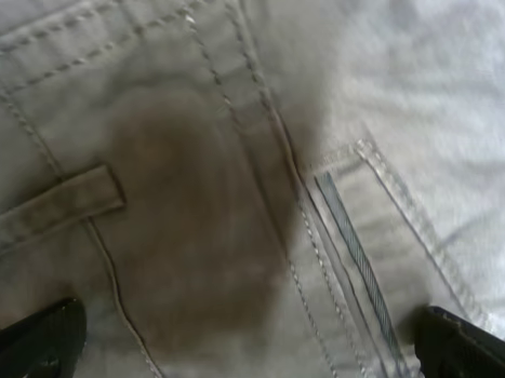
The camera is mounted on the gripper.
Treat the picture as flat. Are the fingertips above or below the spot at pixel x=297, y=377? above
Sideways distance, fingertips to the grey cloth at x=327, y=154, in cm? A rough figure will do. right by 2cm
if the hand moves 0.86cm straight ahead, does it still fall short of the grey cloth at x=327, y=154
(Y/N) Y
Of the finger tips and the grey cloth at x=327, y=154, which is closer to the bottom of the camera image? the finger tips
